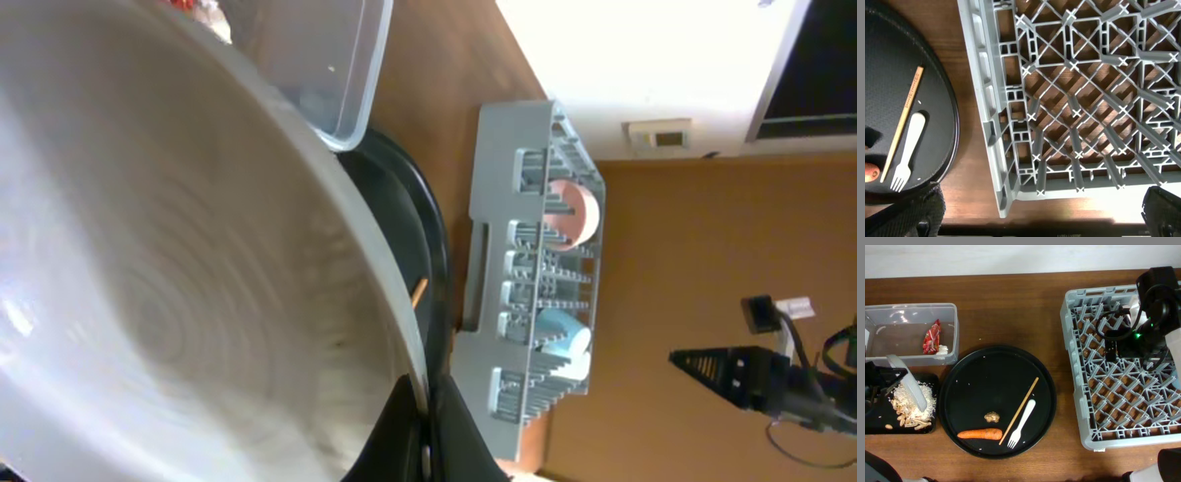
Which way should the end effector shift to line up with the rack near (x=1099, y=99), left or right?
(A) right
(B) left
A
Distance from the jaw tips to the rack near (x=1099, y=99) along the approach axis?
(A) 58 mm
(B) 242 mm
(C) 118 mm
B
